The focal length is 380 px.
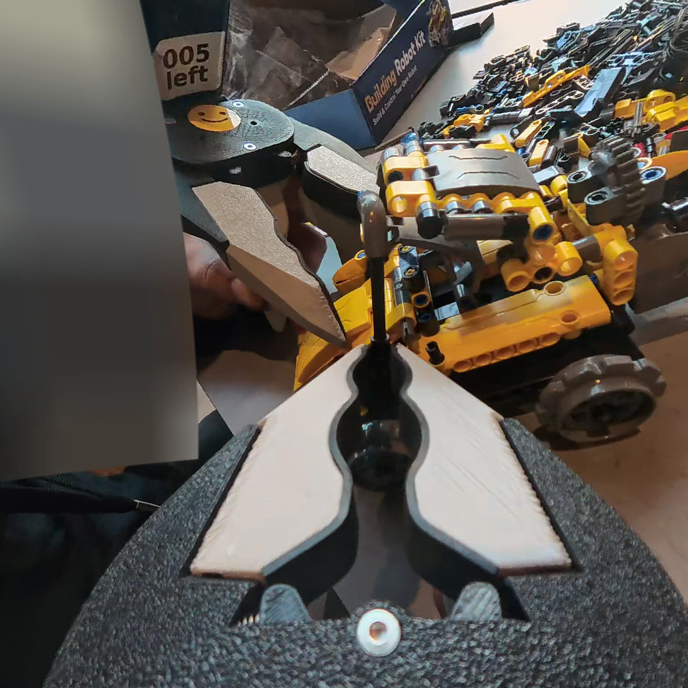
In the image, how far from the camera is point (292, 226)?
0.255 metres

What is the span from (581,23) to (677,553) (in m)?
0.482

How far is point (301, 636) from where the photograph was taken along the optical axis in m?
0.047

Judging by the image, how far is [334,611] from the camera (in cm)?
14.4

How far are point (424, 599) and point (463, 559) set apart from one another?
0.283ft

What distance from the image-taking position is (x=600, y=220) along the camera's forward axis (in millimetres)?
120

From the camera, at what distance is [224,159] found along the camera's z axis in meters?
0.201

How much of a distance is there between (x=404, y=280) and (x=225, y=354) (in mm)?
186

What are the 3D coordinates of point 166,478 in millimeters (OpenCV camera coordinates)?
(-112, 89, 251)

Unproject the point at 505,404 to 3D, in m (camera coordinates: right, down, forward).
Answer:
(0.070, 0.027, 0.154)

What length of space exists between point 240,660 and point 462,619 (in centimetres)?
3.1

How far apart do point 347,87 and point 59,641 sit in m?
0.477

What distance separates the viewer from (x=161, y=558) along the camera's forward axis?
0.211 ft

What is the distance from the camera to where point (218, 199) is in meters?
0.188

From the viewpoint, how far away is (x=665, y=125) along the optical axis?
0.737 feet

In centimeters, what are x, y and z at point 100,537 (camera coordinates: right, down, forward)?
(-13.0, 10.7, 21.0)

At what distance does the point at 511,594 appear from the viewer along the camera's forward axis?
5.4 centimetres

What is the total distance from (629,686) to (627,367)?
9.6 centimetres
